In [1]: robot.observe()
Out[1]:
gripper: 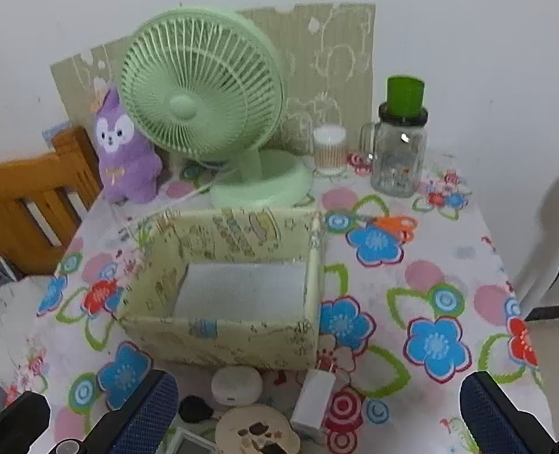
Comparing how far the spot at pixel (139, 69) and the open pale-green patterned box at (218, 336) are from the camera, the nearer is the open pale-green patterned box at (218, 336).
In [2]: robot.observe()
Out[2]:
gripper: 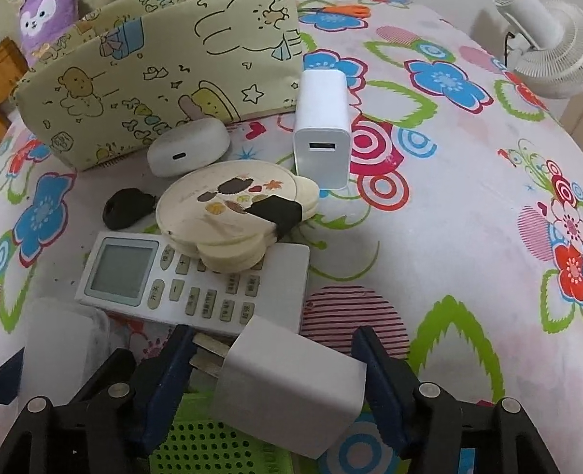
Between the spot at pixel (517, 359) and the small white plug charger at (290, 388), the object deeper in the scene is the spot at pixel (517, 359).
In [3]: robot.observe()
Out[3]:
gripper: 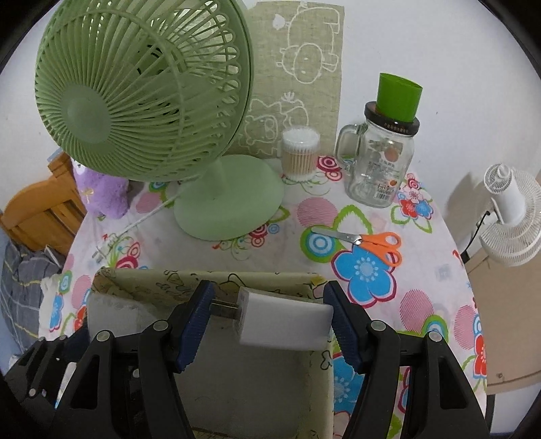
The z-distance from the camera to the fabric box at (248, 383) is 16.2 centimeters.
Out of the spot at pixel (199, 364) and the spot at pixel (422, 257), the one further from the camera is the spot at pixel (422, 257).
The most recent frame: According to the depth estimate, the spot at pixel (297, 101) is 28.9 centimeters from the camera.
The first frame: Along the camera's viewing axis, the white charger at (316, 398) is 28.9 centimeters out.
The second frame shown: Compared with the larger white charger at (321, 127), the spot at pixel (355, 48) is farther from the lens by 11.9 centimeters.
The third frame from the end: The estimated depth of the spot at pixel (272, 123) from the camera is 41.6 centimeters.
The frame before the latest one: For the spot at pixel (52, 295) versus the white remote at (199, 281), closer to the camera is the white remote at (199, 281).
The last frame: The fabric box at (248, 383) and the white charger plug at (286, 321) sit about 13.0 centimeters from each other.
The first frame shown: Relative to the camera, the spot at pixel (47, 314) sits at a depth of 46.3 centimeters.
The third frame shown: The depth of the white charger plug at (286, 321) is 9.0 centimeters.
